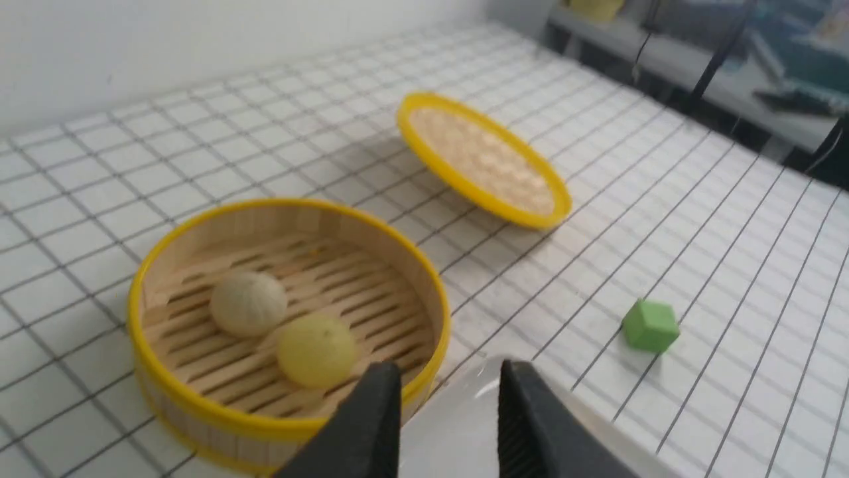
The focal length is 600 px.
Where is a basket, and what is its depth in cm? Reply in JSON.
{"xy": [355, 273], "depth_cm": 50.8}
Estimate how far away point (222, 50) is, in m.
0.703
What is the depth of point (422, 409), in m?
0.427
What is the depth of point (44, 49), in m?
0.541
